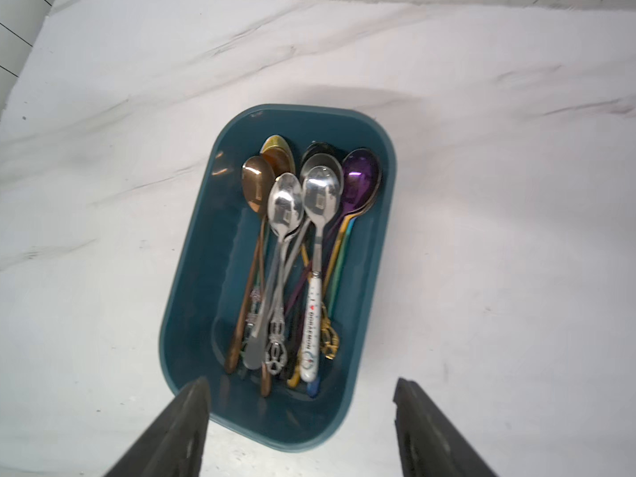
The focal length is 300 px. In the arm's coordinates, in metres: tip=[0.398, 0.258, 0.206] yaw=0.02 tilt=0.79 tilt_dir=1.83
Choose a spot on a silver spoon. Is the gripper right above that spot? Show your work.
Silver spoon: at (320, 195)
Where the gripper would land: (349, 352)
Error right in the image ≈ -0.018 m
Error up in the image ≈ 0.127 m
Image right, in the arm's axes = (cos(yaw), sin(yaw)) = (cos(0.02), sin(0.02)) = (1.000, 0.020)
Image up, in the arm's axes = (-sin(yaw), cos(yaw)) = (-0.020, 1.000)
Move = error right · image right + error up · image up = -0.018 · (1.000, 0.020) + 0.127 · (-0.020, 1.000) = (-0.021, 0.127) m
Goal = tip + move = (0.398, 0.258) + (-0.021, 0.127) = (0.377, 0.385) m
Length of the move = √((-0.021)² + 0.127²) = 0.129 m
Lined up (within 0.02 m)? 0.129 ≥ 0.02, so no
